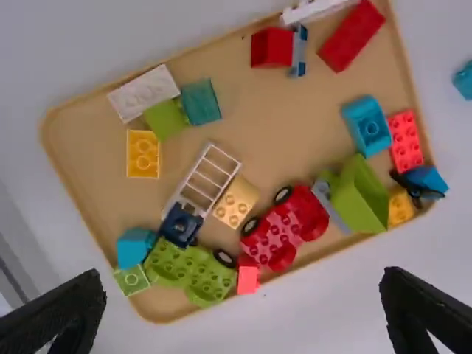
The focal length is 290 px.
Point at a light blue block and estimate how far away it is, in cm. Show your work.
Position in the image: (363, 114)
Edges: (356, 100), (379, 151)
Apparent size = sqrt((379 - 356)^2 + (151 - 100)^2) = 56 px
Physical size ≈ 6.1 cm
Depth = focal length * physical size / apparent size = 290 * 6.1 / 56 = 31.6 cm
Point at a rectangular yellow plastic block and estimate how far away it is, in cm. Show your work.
Position in the image: (143, 144)
Edges: (143, 130), (143, 177)
Apparent size = 177 - 130 = 47 px
Physical size ≈ 4.7 cm
Depth = focal length * physical size / apparent size = 290 * 4.7 / 47 = 29.0 cm
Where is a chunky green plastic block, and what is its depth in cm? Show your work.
Position in the image: (359, 197)
Edges: (343, 167), (378, 232)
Apparent size = sqrt((378 - 343)^2 + (232 - 167)^2) = 74 px
Physical size ≈ 7.4 cm
Depth = focal length * physical size / apparent size = 290 * 7.4 / 74 = 29.0 cm
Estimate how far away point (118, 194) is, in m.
0.32
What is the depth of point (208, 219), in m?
0.33
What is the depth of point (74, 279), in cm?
8.2
